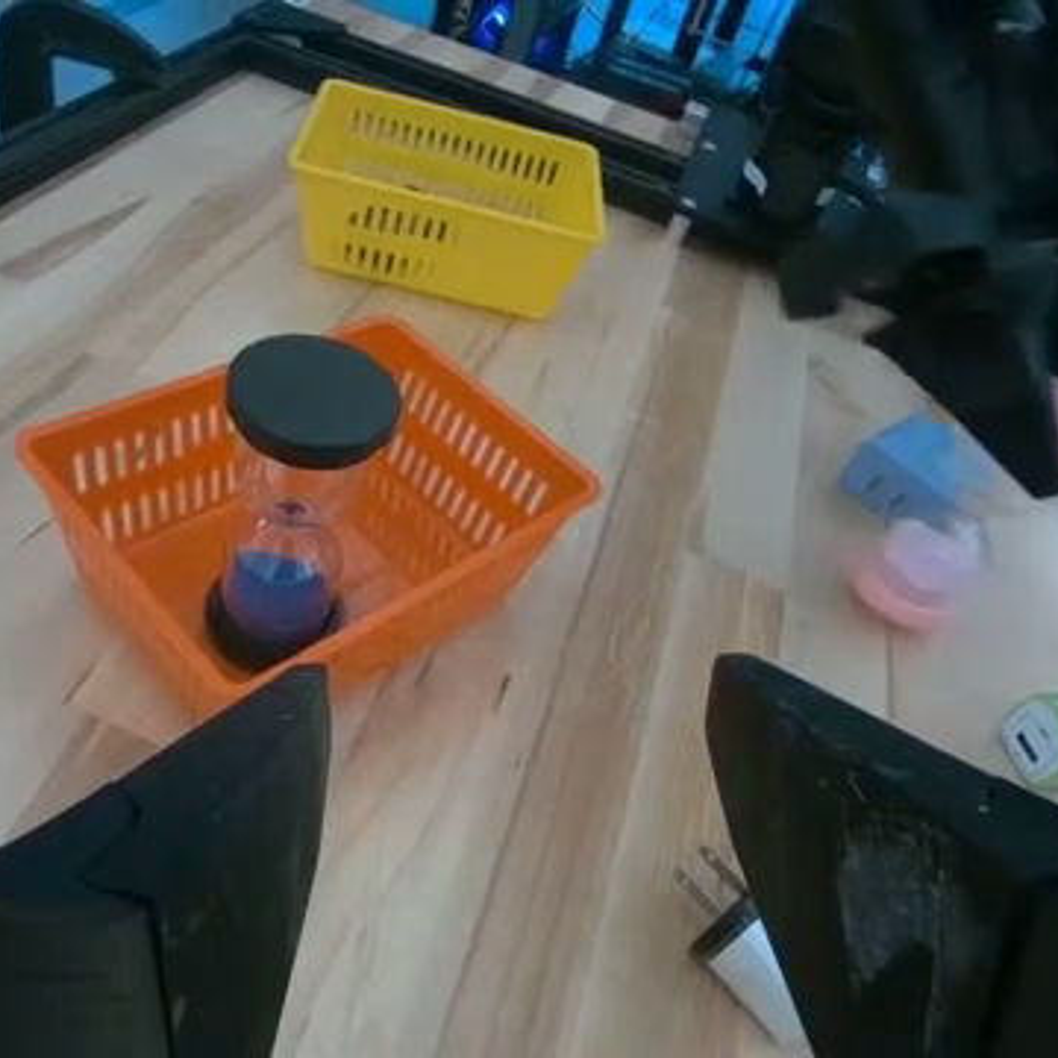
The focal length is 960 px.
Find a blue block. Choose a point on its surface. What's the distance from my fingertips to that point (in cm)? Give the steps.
Where the fingertips would meet: pixel (532, 705), depth ≈ 11.0 cm
Blue block: pixel (912, 474), depth ≈ 42.5 cm
Forward = object depth - fingertip depth = 42.5 - 11.0 = 31.5 cm
Right of the fingertips ≈ 20.0 cm
Down from the fingertips ≈ -4.8 cm
Total distance = √(forward² + right² + down²) = √(31.5² + 20.0² + (-4.8)²) = 37.6 cm
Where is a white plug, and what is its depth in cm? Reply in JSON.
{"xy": [736, 953], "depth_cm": 25.6}
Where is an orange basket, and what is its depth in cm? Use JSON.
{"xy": [474, 486], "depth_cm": 35.3}
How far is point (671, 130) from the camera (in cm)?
70.7
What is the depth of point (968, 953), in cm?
6.3
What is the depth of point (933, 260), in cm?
28.2
